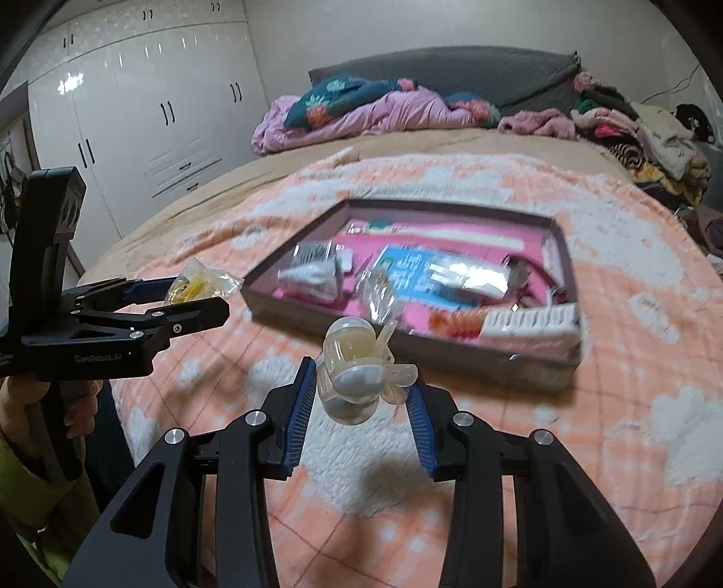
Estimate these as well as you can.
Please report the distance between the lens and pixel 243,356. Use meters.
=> 0.240
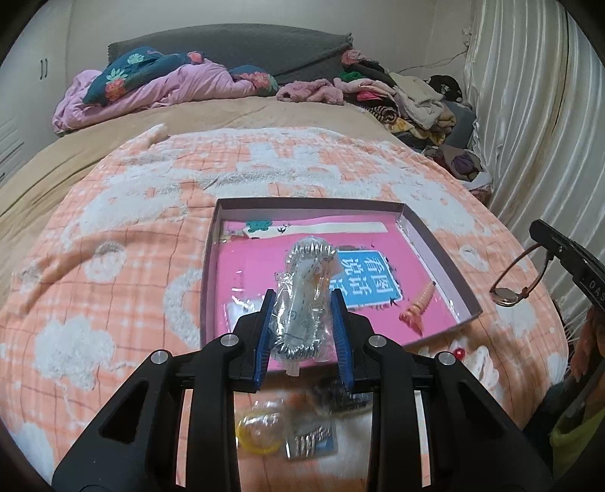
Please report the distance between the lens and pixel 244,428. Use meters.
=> 0.128
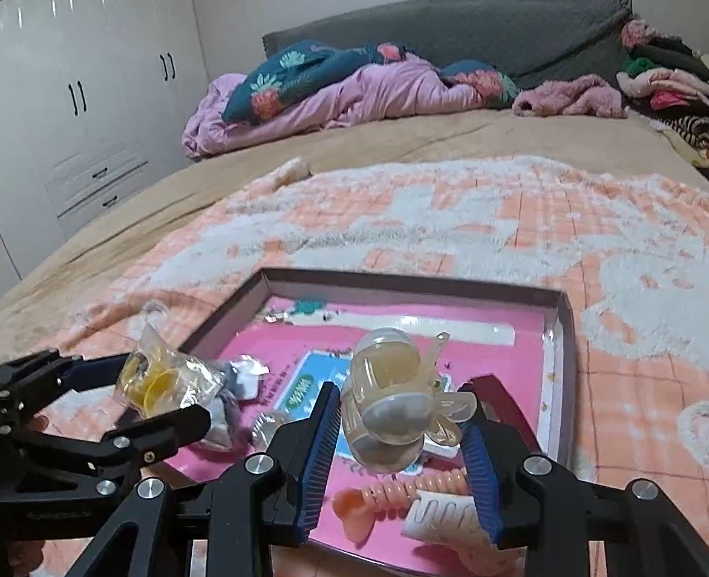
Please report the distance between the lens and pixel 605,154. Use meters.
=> 0.653
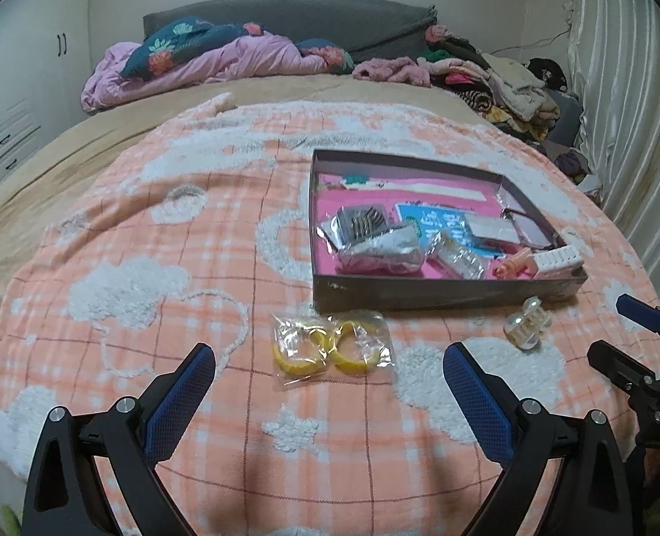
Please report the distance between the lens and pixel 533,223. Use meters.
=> 0.310
